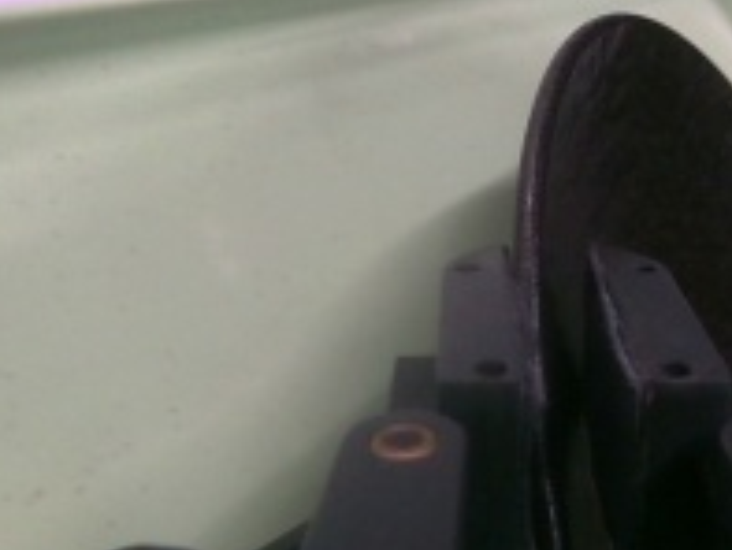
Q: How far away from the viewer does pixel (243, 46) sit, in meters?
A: 0.166 m
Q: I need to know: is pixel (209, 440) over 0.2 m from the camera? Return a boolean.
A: false
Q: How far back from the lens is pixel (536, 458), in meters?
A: 0.081 m
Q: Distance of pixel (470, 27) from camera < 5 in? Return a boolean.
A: false
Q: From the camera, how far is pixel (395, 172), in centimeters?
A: 17.7 cm
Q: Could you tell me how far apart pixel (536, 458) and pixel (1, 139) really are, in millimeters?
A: 99 mm
